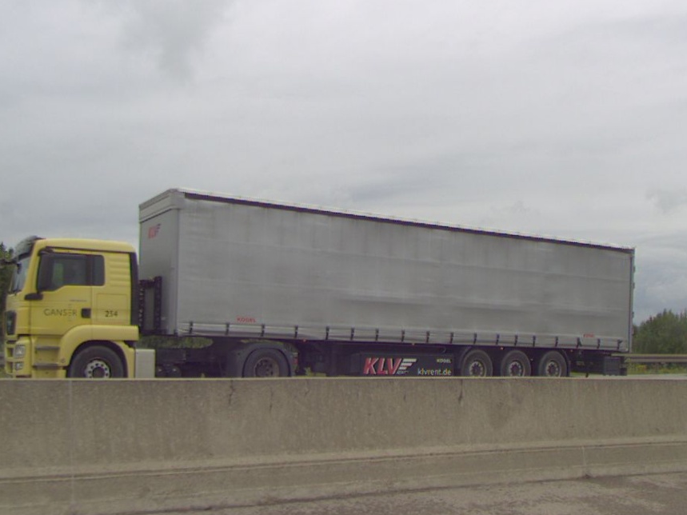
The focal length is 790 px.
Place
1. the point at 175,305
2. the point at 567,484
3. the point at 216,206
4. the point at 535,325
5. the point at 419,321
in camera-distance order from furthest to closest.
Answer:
the point at 535,325
the point at 419,321
the point at 216,206
the point at 175,305
the point at 567,484

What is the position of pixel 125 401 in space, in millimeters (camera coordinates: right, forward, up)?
(-1629, 5772, -1035)

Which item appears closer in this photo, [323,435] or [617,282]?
[323,435]

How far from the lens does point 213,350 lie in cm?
1619

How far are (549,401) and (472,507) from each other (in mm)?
1987

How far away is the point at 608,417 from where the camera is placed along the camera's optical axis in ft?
27.0

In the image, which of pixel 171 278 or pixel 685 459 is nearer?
pixel 685 459

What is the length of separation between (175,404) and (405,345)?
506 inches

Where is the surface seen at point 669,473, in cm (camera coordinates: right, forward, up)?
(335, 802, -214)

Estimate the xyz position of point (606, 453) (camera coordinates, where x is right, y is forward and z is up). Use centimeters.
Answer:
(270, 802, -193)

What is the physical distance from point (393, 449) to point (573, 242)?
16.1 m

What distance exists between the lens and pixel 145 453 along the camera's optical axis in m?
5.78

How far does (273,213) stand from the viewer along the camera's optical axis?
16992mm

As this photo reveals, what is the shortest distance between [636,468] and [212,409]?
462 cm

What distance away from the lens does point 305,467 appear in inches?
248

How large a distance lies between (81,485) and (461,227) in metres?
15.3

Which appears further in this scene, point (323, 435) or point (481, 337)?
point (481, 337)

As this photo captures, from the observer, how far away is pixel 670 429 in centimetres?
864

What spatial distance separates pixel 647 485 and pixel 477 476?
5.51ft

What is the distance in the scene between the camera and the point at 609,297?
73.4 ft

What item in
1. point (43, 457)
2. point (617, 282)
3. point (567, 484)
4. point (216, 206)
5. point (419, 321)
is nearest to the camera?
point (43, 457)

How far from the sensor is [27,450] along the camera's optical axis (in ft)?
17.6

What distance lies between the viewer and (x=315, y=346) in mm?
17438
